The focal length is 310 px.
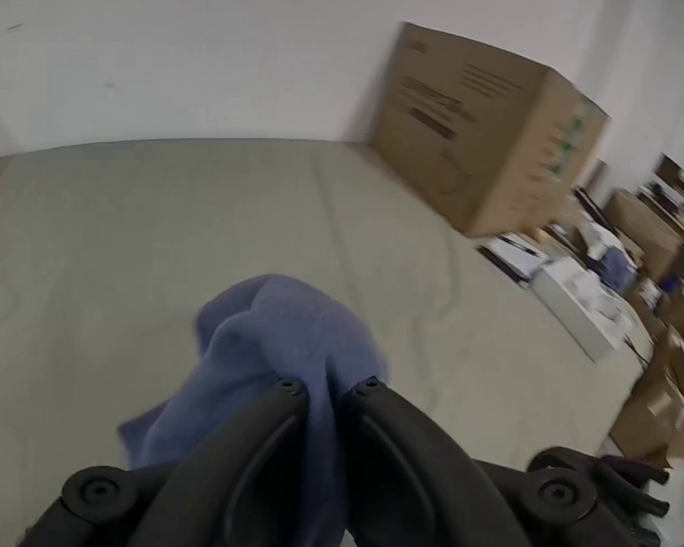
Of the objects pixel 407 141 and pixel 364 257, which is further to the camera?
pixel 407 141

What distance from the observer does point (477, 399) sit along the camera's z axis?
0.453 m

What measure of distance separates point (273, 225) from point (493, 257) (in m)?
0.555

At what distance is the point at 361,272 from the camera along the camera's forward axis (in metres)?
0.597

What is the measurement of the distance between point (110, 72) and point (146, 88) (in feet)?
0.405

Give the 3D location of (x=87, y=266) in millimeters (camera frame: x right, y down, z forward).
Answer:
(-431, 3, 421)

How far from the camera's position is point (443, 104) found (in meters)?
0.791

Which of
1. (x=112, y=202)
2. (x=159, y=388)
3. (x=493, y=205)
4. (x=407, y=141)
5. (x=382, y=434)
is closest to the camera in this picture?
(x=382, y=434)

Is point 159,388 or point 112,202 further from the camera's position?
point 112,202

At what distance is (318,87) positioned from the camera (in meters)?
0.908

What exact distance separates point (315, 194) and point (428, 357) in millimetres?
476

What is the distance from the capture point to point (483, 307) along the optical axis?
0.616 m

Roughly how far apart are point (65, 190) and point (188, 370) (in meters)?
0.560

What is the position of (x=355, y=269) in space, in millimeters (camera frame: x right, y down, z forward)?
(26, -8, 600)

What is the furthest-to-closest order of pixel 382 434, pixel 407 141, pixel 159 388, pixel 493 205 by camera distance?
1. pixel 407 141
2. pixel 493 205
3. pixel 159 388
4. pixel 382 434

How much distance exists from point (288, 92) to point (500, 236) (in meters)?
0.797

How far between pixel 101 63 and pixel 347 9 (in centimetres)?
75.5

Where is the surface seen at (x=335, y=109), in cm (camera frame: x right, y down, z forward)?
(-1.9, -56.9, 99.7)

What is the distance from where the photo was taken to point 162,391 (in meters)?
0.340

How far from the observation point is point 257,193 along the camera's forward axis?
2.299 ft

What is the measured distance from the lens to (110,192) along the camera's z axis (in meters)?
0.564

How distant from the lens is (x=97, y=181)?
57.7 centimetres

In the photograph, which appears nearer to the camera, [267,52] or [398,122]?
[267,52]
